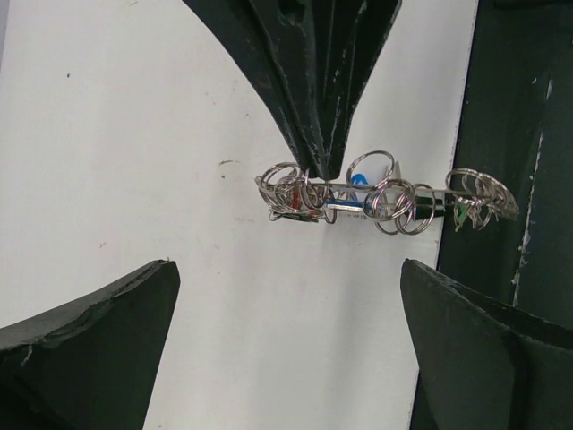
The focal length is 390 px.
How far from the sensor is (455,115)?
32.8 centimetres

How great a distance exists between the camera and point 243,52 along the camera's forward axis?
130mm

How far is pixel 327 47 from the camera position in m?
0.125

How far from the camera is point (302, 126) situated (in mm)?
147

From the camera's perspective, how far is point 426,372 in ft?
0.397

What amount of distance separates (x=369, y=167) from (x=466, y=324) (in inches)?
11.02

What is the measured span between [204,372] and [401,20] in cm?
41.2

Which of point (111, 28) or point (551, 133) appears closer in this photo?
point (551, 133)

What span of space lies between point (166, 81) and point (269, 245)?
0.239 metres

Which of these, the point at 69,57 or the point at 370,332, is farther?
the point at 69,57

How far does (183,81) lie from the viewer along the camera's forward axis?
1.498 ft

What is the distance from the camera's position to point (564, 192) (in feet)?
0.956

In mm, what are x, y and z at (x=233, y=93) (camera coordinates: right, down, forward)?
(-58, -132, 426)

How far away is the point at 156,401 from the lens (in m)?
0.464

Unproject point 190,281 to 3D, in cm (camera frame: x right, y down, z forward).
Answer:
(-11.0, 7.6, 44.6)

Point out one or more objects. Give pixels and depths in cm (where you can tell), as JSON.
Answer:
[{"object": "keyring", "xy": [389, 193]}, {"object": "tabletop", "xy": [131, 135], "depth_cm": 49.2}]

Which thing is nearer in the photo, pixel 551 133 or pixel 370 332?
pixel 551 133

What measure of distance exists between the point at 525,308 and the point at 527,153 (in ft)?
0.401
